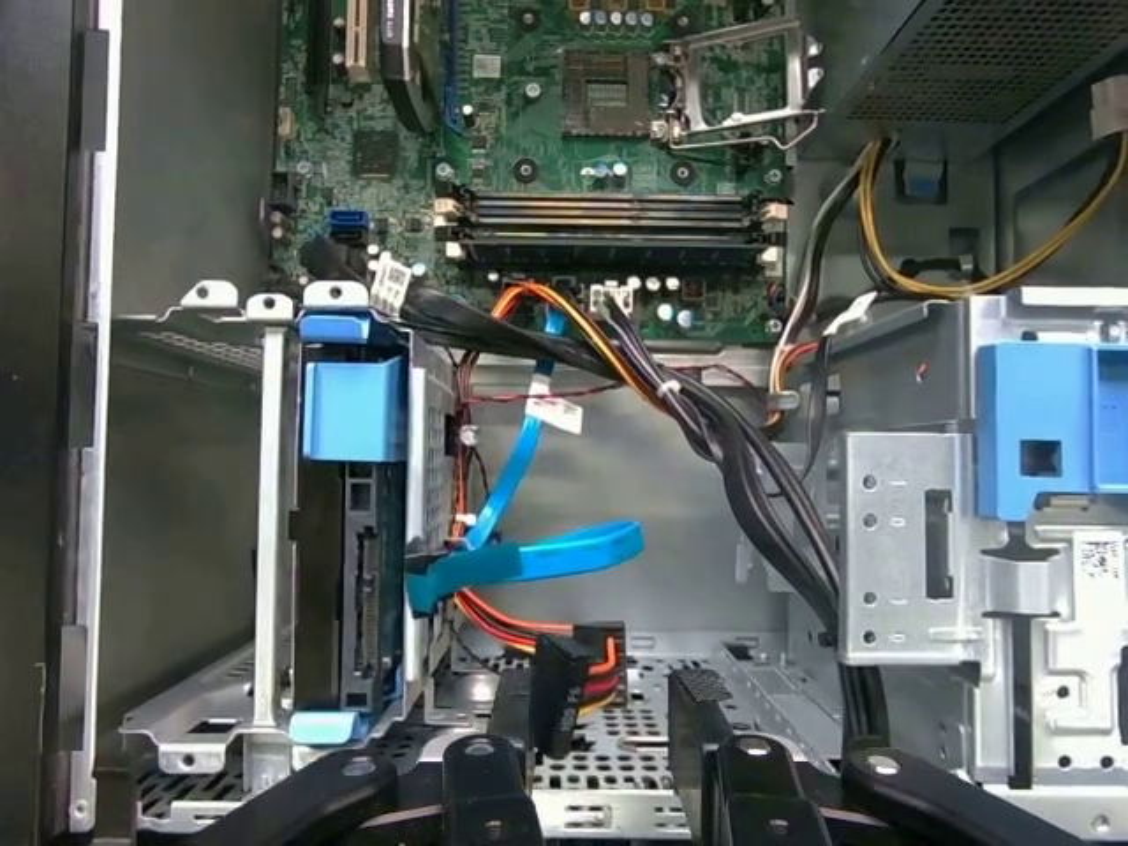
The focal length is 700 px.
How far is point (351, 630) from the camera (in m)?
0.189
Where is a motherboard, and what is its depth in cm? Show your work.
Position in the image: (534, 171)
Edge pixels: (275, 174), (786, 174)
Size in pixels = 786 − 275 = 511 px
Real size ≈ 24.0 cm
Depth = focal length × real size / size in pixels = 700 × 24.0 / 511 = 32.9 cm
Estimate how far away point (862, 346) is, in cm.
24.6
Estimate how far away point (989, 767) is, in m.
0.181
